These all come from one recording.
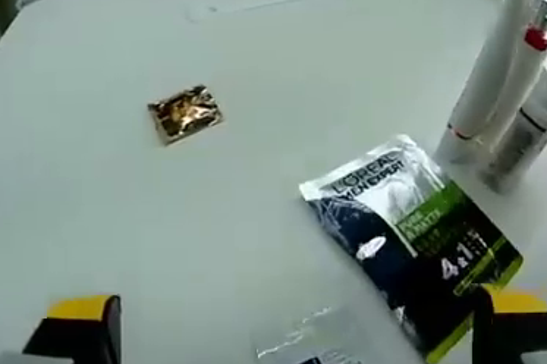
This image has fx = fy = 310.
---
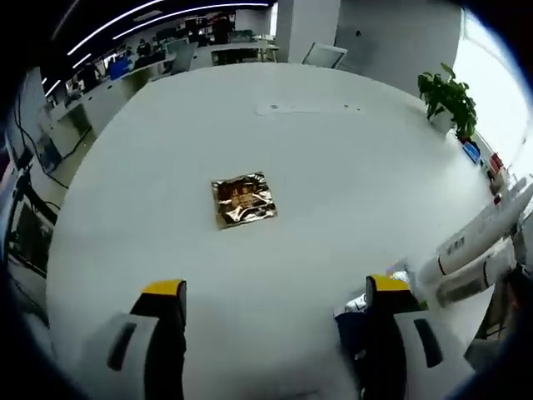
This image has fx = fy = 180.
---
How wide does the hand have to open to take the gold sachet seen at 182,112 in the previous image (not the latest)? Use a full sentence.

The physical width of the gold sachet seen at 182,112 in the previous image (not the latest) comes out to 6.2 cm.

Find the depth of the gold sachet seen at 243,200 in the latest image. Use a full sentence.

The gold sachet seen at 243,200 in the latest image has a depth from the camera of 19.2 cm.

